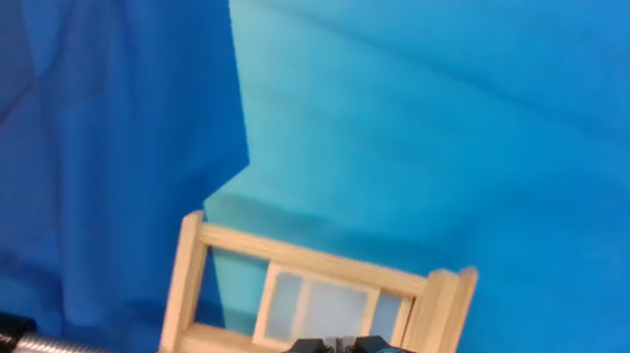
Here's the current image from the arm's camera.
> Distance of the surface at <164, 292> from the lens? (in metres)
around 0.301 m
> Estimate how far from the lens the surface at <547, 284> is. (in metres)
around 0.282 m
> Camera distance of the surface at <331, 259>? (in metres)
around 0.282 m
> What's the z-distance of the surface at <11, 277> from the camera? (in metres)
around 0.309 m
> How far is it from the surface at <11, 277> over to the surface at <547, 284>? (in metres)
around 0.282 m
